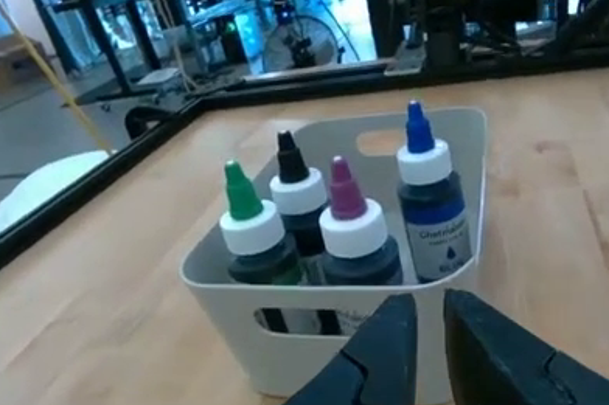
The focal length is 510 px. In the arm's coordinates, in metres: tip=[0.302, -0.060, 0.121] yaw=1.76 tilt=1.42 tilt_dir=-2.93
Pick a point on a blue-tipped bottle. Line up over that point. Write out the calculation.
Blue-tipped bottle: at (431, 196)
Going straight down, the gripper lands: below the picture
Error right in the picture ~ 0.010 m
Error up in the picture ~ 0.149 m
Picture right, in the arm's axes = (cos(yaw), sin(yaw)) = (cos(1.76), sin(1.76)) = (-0.188, 0.982)
Picture up, in the arm's axes = (-sin(yaw), cos(yaw)) = (-0.982, -0.188)
Move = error right * picture right + error up * picture up = 0.010 * (-0.188, 0.982) + 0.149 * (-0.982, -0.188) = (-0.148, -0.018) m
New position = tip + move = (0.302, -0.060) + (-0.148, -0.018) = (0.154, -0.078) m
Distance to move = sqrt((-0.148)**2 + (-0.018)**2) = 0.149 m
Lined up already (within 0.02 m)? 0.149 >= 0.02, so no
